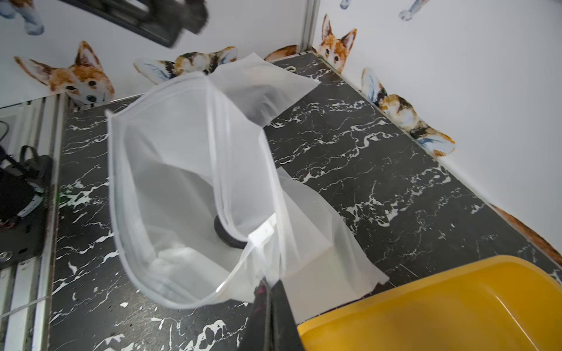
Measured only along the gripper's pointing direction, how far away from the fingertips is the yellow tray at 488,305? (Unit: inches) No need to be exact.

4 in

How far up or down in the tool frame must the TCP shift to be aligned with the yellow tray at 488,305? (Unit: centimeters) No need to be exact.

Down 18 cm

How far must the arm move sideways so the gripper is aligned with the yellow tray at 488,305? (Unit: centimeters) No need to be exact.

Right 30 cm

